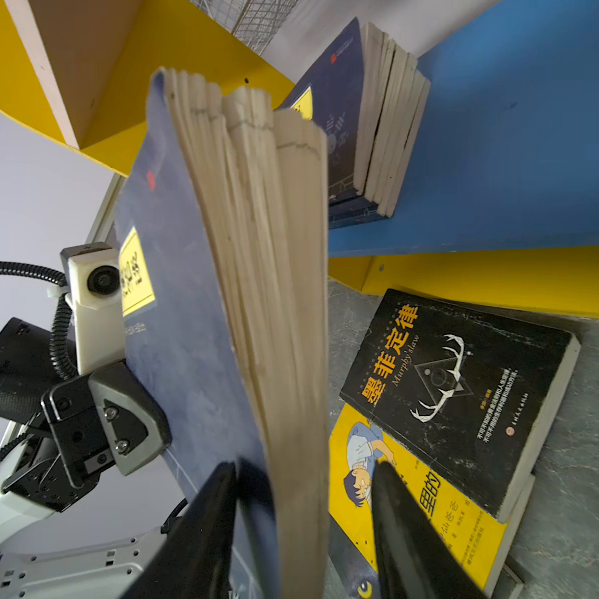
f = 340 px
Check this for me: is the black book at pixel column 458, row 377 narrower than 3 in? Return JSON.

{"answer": false}

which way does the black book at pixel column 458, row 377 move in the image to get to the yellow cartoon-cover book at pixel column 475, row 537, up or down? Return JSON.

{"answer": "down"}

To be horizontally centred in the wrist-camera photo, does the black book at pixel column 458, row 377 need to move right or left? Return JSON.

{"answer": "left"}

